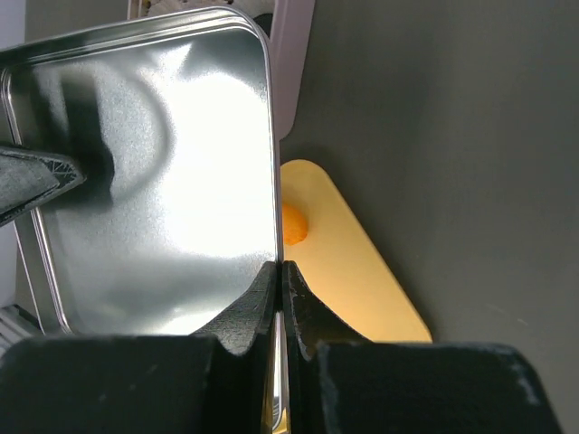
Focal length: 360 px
Relative to the camera, the spot at (437, 317) sits at a depth of 0.291 m.
The spot at (506, 201) is at a depth of 0.261 m.
From the camera, the spot at (37, 178) is more distant than the spot at (296, 319) by 0.086 m.
In this image, the depth of the spot at (8, 153) is roughly 0.166 m.
The depth at the spot at (316, 50) is 0.323 m.
The distance between the lens and the spot at (365, 140) is 0.308 m.
Going straight from the spot at (8, 153) to the spot at (506, 201) covers 0.309 m.
